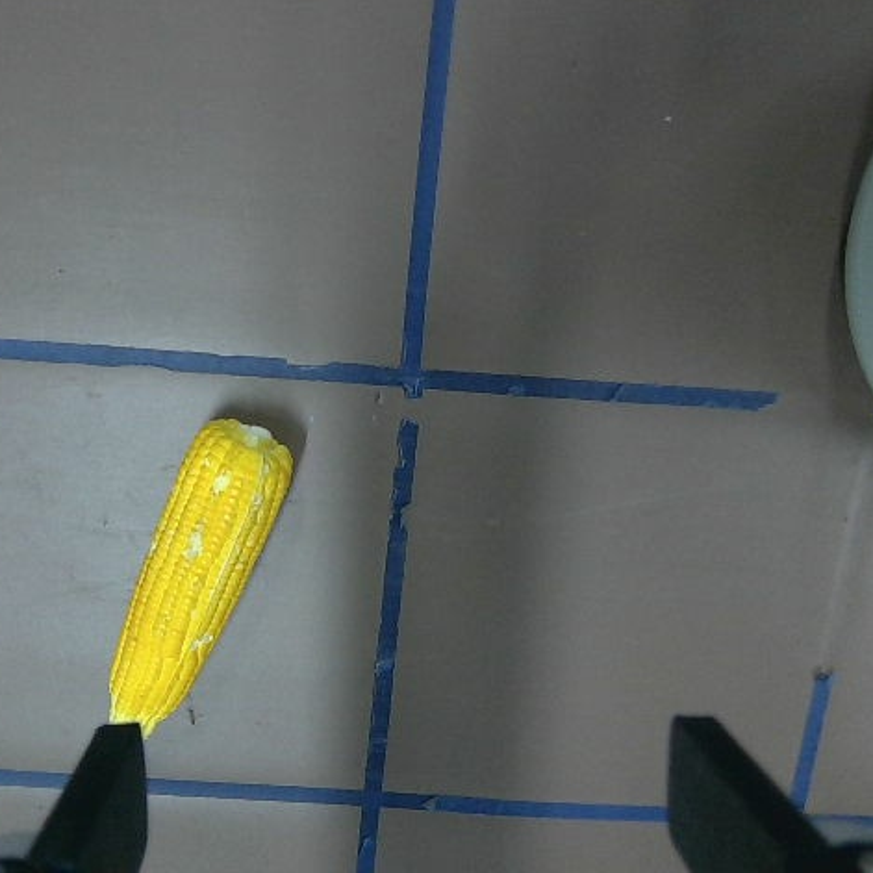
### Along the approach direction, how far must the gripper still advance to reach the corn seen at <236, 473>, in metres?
About 0.233 metres along the axis.

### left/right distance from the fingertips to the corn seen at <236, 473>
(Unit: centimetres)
Approximately 5.8 centimetres to the left.

